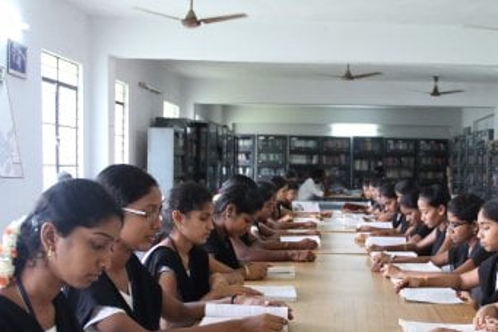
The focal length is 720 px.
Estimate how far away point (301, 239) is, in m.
5.582
